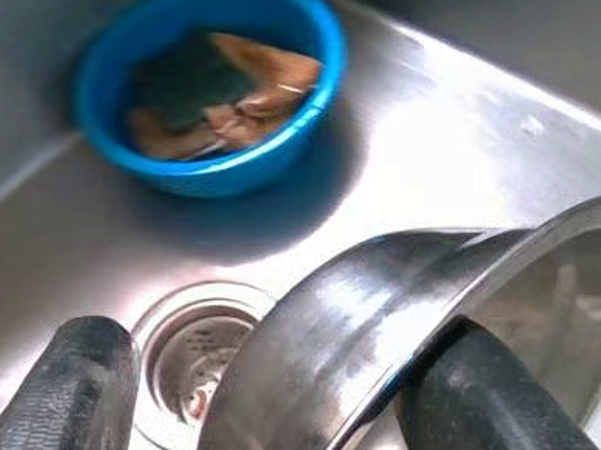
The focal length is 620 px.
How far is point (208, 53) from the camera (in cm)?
37.5
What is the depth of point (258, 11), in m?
0.371
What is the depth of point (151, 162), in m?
0.326
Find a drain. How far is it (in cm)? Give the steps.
Pixel: (190, 336)
Endpoints: (140, 431), (222, 282)
Size in the image = √((222 - 140)² + (431 - 282)²) = 170 px
Physical size ≈ 9.0 cm
Depth = focal length · physical size / size in the image = 620 · 9.0 / 170 = 32.8 cm
